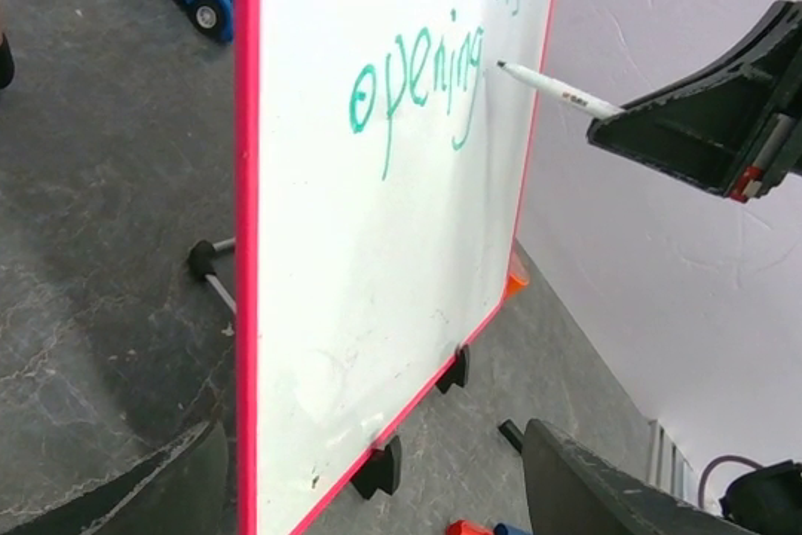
**Question:** Was the camera aimed too far left to have the white marker at pixel x=579, y=100 centred?
**Answer:** yes

**Question:** If you scatter-plot the objects' pixel coordinates on matplotlib's default y-up axes without inverting them, which of the white marker at pixel x=579, y=100 or the blue-capped marker at pixel x=510, y=532 is plotted higher?
**Answer:** the blue-capped marker

**Question:** Which way does the white marker at pixel x=579, y=100 travel if it's shoved outward, away from the photo's middle, right or left?
**Answer:** right

